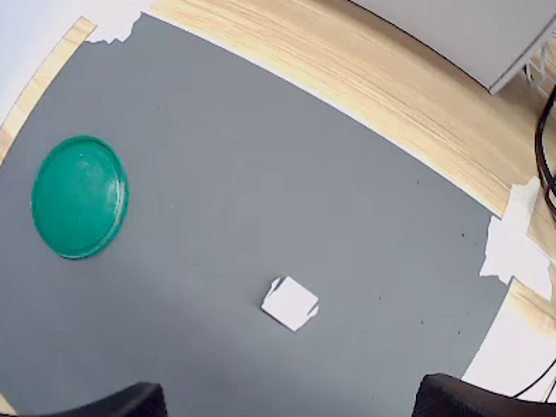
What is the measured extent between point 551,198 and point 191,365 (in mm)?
299

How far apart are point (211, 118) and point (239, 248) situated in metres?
0.088

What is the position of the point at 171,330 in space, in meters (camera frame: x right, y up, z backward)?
(-0.066, -0.077, -0.229)

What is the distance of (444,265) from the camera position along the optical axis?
0.240 metres

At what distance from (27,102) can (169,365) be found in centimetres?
24.5

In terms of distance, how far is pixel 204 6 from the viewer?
0.926ft

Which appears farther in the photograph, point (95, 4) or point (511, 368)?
point (95, 4)

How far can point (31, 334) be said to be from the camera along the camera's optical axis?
22.2 cm

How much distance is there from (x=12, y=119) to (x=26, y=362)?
8.39 inches

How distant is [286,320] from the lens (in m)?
0.224

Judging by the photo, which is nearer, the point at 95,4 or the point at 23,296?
the point at 23,296

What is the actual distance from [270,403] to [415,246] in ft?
0.449

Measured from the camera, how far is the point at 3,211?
24.2cm

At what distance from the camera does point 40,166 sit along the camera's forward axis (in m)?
0.250

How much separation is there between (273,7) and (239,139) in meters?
0.118

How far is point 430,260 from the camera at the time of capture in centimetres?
24.1

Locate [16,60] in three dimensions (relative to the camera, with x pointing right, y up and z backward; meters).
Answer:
(-0.227, 0.120, -0.232)

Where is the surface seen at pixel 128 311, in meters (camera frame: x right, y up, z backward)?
(-0.096, -0.068, -0.231)

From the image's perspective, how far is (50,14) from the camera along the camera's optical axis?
239 mm

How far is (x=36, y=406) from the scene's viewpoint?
20.5cm
